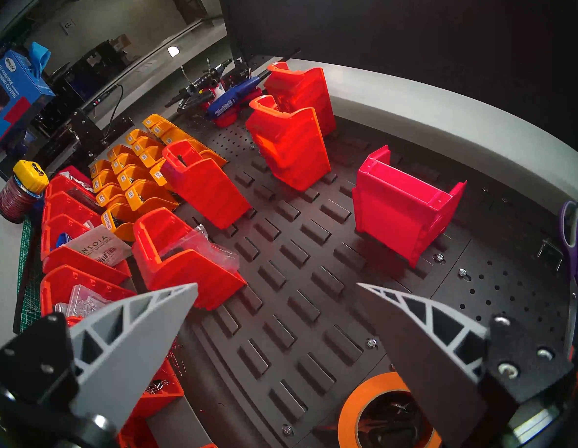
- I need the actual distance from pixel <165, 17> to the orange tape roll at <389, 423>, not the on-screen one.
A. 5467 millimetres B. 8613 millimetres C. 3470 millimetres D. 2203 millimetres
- A
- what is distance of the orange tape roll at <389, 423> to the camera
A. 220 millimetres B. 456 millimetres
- A
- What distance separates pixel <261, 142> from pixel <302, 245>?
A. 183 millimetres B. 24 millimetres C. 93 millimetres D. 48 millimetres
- A
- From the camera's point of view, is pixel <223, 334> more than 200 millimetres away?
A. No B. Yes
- B
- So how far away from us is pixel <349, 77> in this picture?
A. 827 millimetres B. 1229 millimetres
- A
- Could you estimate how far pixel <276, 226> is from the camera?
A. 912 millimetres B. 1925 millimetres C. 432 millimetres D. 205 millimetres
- C
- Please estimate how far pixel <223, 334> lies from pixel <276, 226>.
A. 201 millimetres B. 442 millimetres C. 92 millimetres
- A
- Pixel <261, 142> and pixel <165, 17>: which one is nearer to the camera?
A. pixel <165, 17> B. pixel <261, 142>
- B
